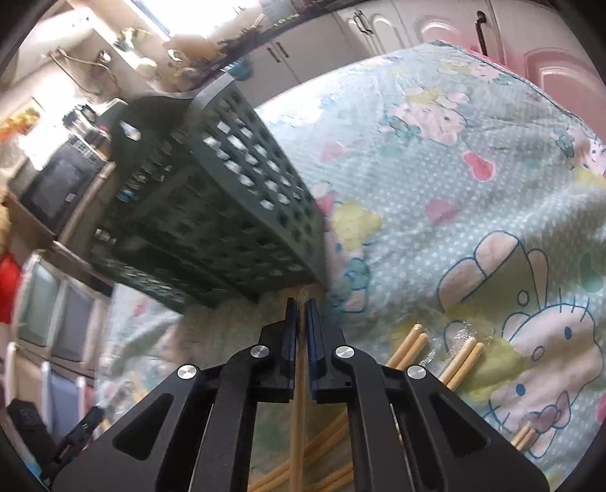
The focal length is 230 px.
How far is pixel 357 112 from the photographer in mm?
239

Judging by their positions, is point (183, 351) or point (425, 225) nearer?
point (425, 225)

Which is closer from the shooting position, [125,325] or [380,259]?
[380,259]

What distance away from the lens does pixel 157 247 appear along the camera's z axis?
0.120m

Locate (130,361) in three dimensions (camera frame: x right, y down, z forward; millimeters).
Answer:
(-232, 153, 226)

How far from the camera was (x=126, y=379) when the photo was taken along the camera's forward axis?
21.3 centimetres

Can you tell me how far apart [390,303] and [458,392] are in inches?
2.48

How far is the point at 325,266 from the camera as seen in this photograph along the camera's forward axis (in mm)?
152

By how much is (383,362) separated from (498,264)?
80 mm

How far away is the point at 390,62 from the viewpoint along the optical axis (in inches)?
11.34

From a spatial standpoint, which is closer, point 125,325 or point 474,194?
point 474,194

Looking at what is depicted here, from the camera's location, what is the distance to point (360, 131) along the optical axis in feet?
0.705

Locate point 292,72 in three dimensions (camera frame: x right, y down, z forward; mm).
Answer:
(-51, -1094, 1129)

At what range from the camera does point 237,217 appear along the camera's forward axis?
3.93 inches

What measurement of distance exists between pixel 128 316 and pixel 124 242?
0.877 ft

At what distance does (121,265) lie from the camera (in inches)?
5.56

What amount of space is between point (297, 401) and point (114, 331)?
1.306 feet

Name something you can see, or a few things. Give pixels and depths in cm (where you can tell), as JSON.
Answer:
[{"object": "single wooden chopstick", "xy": [297, 435]}, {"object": "basket", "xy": [212, 204], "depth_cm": 9.3}]
